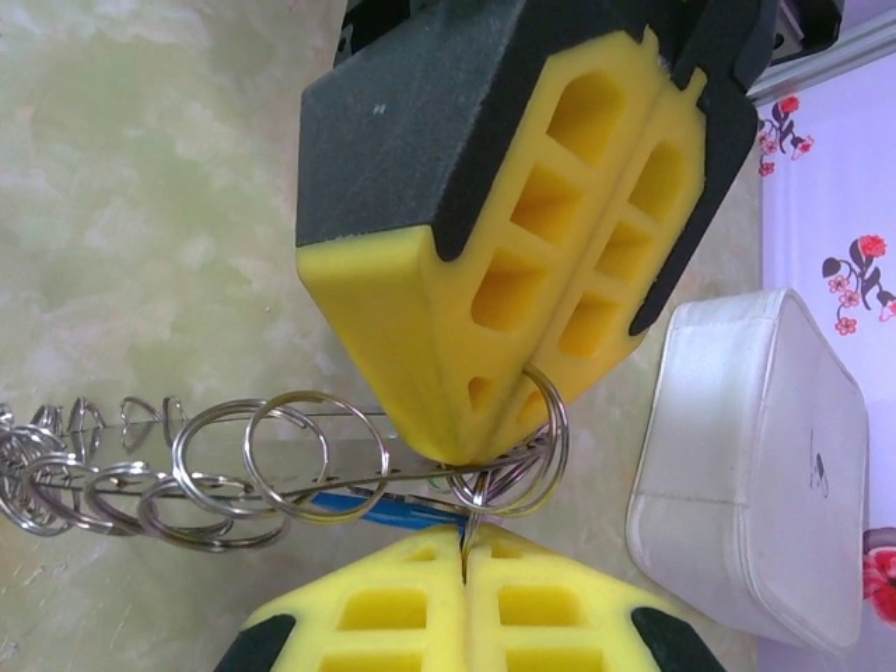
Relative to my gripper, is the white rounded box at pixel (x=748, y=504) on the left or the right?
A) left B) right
B) right
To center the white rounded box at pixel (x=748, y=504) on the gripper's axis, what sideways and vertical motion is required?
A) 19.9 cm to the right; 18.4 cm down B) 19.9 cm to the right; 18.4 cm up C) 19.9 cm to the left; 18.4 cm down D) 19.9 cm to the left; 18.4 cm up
A) 19.9 cm to the right; 18.4 cm down
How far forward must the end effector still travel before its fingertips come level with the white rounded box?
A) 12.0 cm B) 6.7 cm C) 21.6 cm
C) 21.6 cm
